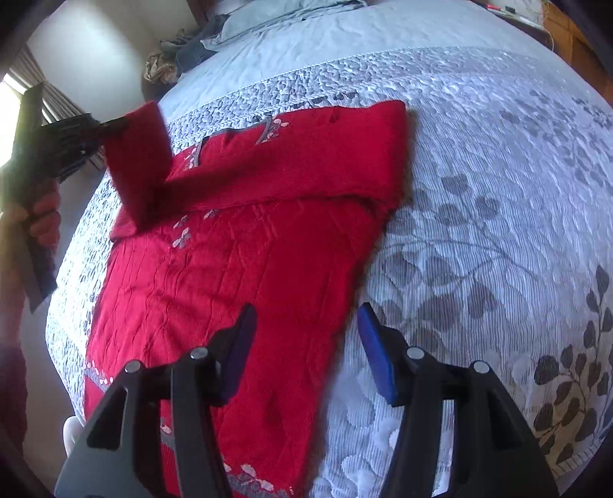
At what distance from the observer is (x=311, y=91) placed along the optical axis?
0.342 m

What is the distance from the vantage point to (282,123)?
313mm

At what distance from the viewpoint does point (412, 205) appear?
0.179m

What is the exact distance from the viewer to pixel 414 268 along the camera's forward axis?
0.154m

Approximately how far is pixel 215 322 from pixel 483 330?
211mm

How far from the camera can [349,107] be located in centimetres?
27.3

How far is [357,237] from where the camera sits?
7.14 inches

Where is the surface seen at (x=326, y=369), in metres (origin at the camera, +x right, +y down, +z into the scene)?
(0.013, 0.079, 0.144)

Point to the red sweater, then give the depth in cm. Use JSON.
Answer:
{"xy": [237, 268], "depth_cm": 21.4}

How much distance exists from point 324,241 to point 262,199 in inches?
3.63

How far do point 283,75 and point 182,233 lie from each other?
40.9cm

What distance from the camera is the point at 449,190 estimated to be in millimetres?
167

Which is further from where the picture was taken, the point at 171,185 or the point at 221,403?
the point at 171,185

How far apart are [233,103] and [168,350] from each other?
1.655 ft

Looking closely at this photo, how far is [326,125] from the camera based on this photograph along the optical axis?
26.2 cm

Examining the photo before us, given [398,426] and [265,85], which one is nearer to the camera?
[398,426]

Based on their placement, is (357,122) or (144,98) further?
(144,98)

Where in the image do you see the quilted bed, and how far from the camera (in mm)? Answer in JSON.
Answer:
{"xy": [479, 184], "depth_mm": 154}

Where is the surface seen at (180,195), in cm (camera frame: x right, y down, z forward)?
(-18.5, -8.3, 30.2)
